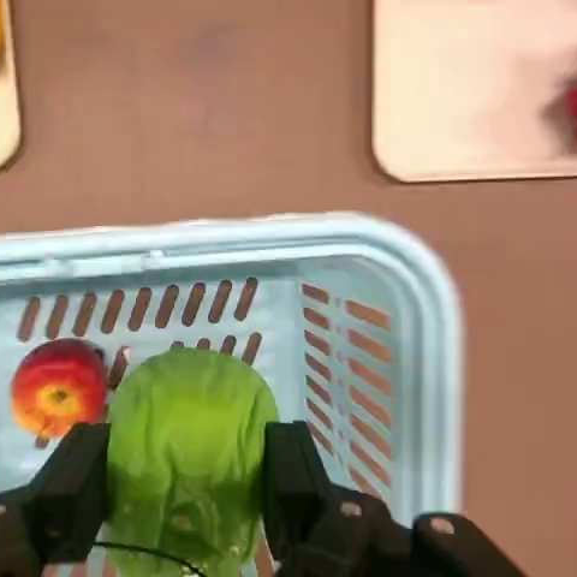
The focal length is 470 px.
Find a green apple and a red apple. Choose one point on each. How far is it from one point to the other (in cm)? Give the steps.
Green apple: at (189, 445), depth: about 12.2 cm
Red apple: at (55, 387), depth: about 31.8 cm
Gap in the image plane: about 10.8 cm
Depth gap = 31.8 - 12.2 = 19.6 cm
Total distance = sqrt(gap in the image plane^2 + depth gap^2) = sqrt(10.8^2 + 19.6^2) = 22.4 cm
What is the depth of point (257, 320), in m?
0.39
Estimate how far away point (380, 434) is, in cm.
27.3
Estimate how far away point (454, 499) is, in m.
0.23
